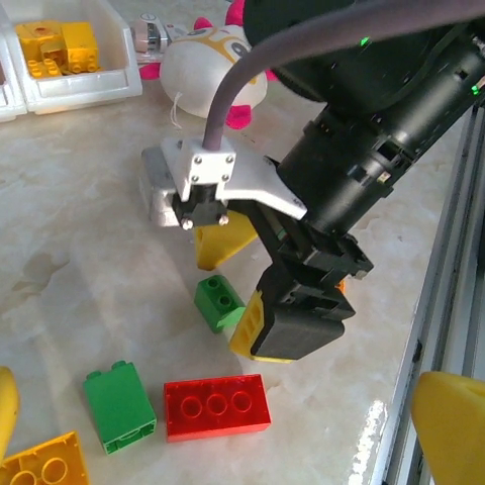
Which way is the small orange plastic brick at (55, 462), left or right of the gripper jaws? Use a full sentence.
=> Relative to the end effector, the small orange plastic brick at (55, 462) falls on the left.
How far above or below the gripper's pointing line does the small orange plastic brick at (55, 462) sit in the in-hand camera? Use a full sentence.
=> In the gripper frame, the vertical correction needed to align with the small orange plastic brick at (55, 462) is 13.0 centimetres down.
What forward distance along the gripper's axis separates the fingertips from the small orange plastic brick at (55, 462)? Use a full sentence.
=> The gripper's remaining advance to be level with the small orange plastic brick at (55, 462) is 7.2 centimetres.
